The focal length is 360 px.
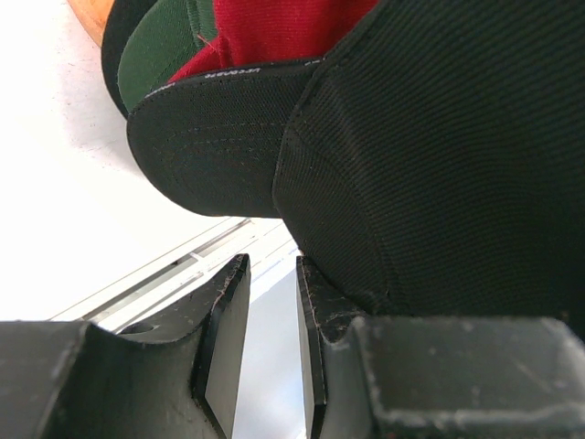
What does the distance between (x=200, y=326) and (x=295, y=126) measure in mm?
54

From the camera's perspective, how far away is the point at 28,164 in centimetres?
18.5

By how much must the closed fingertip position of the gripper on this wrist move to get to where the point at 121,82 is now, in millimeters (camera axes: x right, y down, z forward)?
(-71, -82, 15)

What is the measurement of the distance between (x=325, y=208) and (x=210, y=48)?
5.7cm

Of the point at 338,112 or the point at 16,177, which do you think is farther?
the point at 16,177

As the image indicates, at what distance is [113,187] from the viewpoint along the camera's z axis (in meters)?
0.226

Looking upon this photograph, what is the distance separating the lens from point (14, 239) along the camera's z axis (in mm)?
192

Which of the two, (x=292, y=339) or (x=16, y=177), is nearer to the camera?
(x=16, y=177)

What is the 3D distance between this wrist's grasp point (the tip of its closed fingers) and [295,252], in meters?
0.280

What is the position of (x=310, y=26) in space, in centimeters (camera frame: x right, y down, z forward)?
(0.5, -4.2, 7.6)

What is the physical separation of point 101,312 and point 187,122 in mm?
196

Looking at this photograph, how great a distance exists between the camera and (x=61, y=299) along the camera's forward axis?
0.225m

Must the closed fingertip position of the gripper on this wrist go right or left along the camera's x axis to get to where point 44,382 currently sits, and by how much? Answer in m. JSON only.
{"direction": "left", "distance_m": 0.016}

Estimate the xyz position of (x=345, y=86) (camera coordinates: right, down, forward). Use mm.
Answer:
(13, -29, 76)

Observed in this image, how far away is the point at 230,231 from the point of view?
1.079ft

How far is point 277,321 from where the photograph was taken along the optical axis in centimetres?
45.6

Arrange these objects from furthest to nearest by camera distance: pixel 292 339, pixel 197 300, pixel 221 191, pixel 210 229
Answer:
pixel 292 339 > pixel 210 229 > pixel 221 191 > pixel 197 300

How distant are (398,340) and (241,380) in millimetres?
447

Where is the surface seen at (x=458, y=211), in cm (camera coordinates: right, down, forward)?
(3.2, -0.2, 6.7)

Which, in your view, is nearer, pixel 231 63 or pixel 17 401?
pixel 17 401

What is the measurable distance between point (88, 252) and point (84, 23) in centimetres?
13.2

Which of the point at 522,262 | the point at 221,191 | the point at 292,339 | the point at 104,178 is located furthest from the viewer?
the point at 292,339

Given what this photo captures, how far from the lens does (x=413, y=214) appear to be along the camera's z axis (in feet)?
0.240

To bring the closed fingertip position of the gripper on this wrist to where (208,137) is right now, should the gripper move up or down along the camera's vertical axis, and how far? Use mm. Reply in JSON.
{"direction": "up", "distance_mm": 44}

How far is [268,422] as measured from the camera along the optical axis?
0.543 m

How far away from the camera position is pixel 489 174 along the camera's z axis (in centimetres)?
6.0

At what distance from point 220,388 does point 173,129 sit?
0.080 meters
